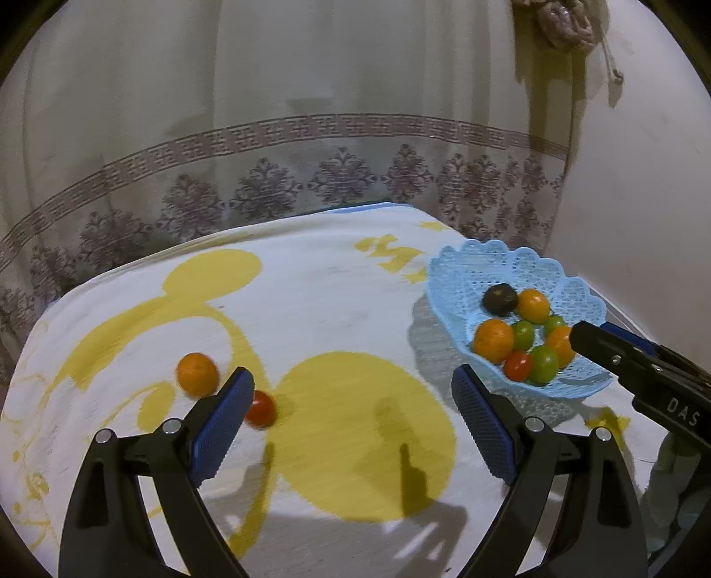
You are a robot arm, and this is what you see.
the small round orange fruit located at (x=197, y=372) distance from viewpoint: 7.7 in.
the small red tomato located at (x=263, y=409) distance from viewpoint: 7.2 in.
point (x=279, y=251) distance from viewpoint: 15.3 in.
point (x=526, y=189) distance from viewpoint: 31.0 in.
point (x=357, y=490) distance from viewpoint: 6.0 in.
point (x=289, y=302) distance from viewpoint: 11.9 in.
